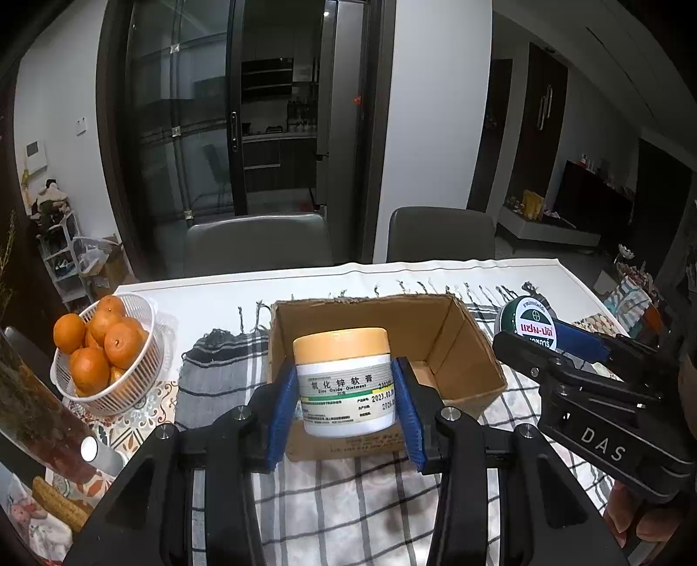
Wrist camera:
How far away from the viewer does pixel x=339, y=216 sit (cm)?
~166.1 cm
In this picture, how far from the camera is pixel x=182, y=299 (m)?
~0.515 m
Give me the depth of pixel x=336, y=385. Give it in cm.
~9.1 cm
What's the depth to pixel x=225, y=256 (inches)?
~23.2 in
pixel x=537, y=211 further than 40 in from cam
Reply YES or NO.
YES
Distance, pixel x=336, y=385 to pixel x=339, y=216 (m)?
~1.661 m
